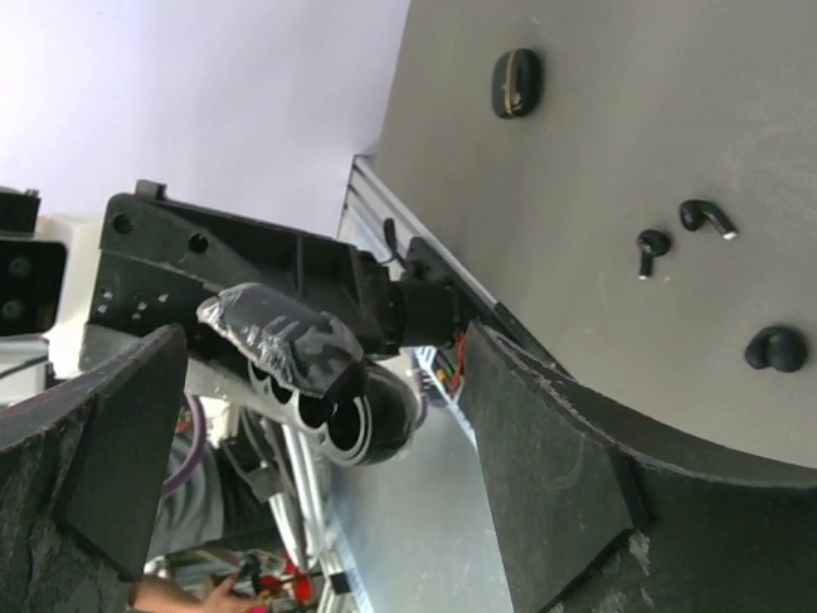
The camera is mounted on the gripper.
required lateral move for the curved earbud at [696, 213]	right
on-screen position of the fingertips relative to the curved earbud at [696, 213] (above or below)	below
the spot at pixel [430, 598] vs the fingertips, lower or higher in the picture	lower
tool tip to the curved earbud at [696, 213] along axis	145mm
